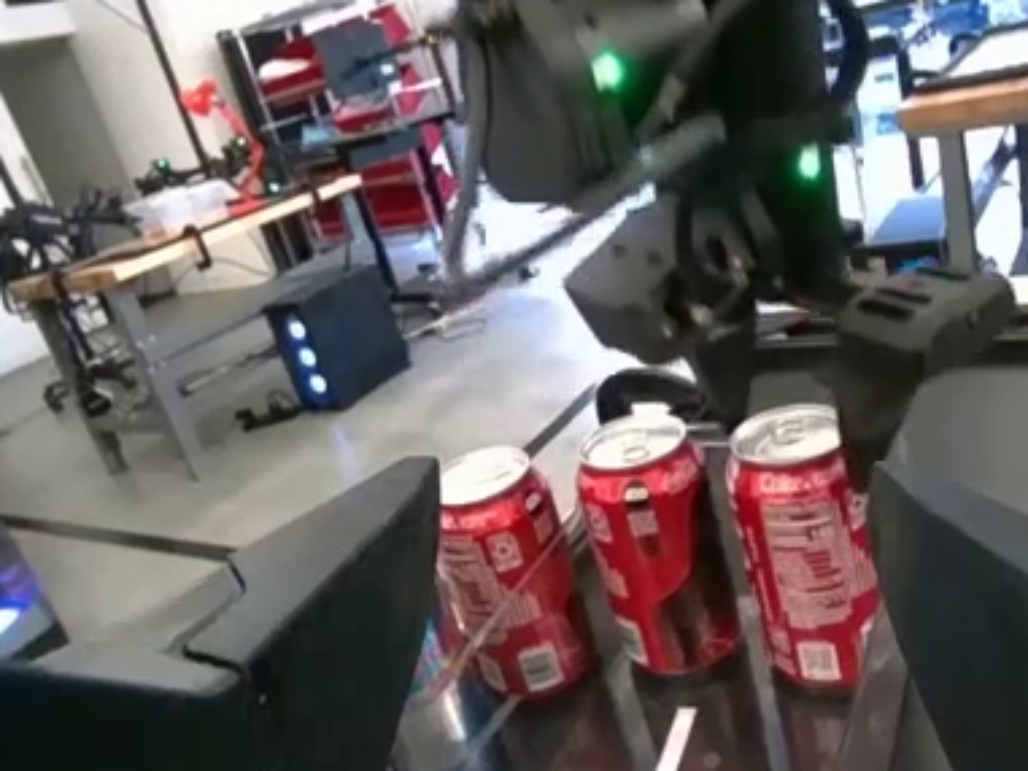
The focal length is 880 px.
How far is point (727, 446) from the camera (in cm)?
43.3
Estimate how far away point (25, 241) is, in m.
3.31
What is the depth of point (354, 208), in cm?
384.5
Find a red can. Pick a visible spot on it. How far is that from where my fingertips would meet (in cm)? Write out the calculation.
Where the fingertips would meet: pixel (662, 503), depth: about 11.0 cm
Red can: pixel (640, 462), depth: about 41.1 cm
Forward = object depth - fingertip depth = 41.1 - 11.0 = 30.1 cm
Right of the fingertips: about 1.8 cm
Down from the fingertips: about 3.4 cm
Distance = sqrt(forward^2 + right^2 + down^2) = sqrt(30.1^2 + 1.8^2 + 3.4^2) = 30.3 cm
